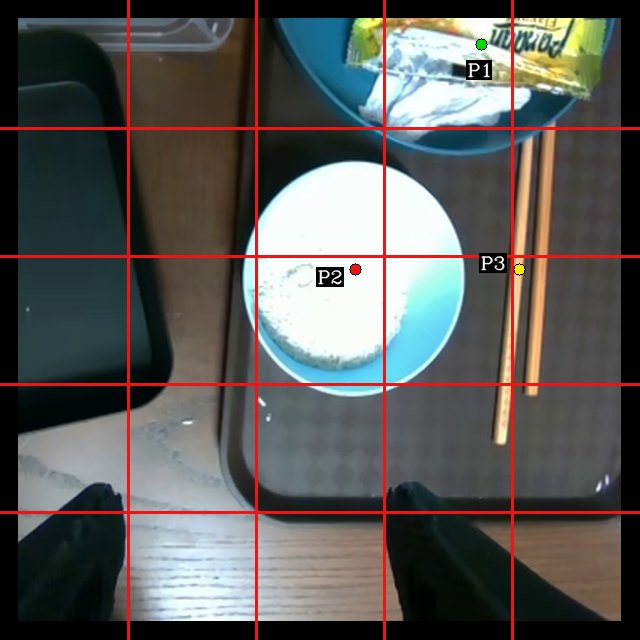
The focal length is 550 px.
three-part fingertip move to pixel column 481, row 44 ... Right: 0.122 m, then up: 0.078 m, then forward: 0.250 m
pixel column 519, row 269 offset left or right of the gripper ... Right: 0.171 m
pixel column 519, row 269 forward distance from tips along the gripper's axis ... 0.252 m
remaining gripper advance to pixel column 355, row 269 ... 0.223 m
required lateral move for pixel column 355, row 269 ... Right
